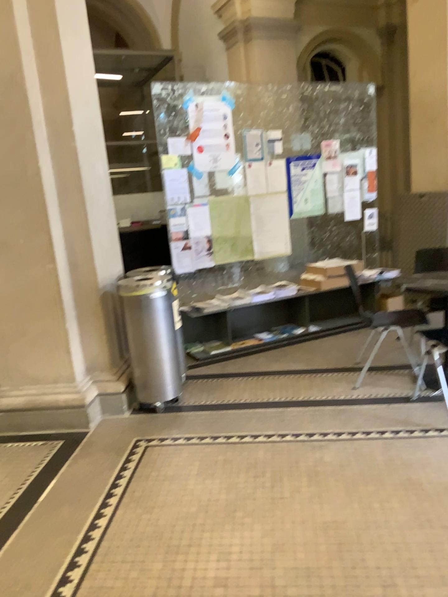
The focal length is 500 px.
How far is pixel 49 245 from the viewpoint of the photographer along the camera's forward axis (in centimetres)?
312

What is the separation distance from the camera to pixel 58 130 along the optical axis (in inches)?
124

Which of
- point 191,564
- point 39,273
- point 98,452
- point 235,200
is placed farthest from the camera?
point 235,200

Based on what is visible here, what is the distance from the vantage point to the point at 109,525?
224 cm

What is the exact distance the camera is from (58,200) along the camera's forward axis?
3.17 metres

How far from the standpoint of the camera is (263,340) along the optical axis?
4633 mm

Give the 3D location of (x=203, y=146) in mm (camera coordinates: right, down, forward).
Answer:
(-198, -1356, 4480)

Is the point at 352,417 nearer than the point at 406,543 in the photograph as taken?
No

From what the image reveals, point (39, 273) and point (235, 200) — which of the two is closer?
point (39, 273)

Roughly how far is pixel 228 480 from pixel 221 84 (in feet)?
11.7

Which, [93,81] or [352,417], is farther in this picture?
[93,81]

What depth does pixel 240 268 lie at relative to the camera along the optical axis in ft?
16.3

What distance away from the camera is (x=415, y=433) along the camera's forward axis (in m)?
2.77

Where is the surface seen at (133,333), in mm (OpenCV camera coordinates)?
(-609, 244, 3283)

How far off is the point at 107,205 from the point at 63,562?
91.6 inches

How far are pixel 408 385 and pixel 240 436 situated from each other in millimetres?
1334

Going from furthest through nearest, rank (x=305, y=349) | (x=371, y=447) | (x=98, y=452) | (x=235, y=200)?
(x=235, y=200), (x=305, y=349), (x=98, y=452), (x=371, y=447)

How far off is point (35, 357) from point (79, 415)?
49 centimetres

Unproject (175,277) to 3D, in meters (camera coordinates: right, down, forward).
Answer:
(-0.46, -0.18, 4.58)

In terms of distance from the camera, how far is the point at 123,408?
11.2ft

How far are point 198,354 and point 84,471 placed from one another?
1.84 meters

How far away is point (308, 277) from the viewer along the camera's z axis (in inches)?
192

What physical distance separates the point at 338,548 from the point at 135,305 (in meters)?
1.87
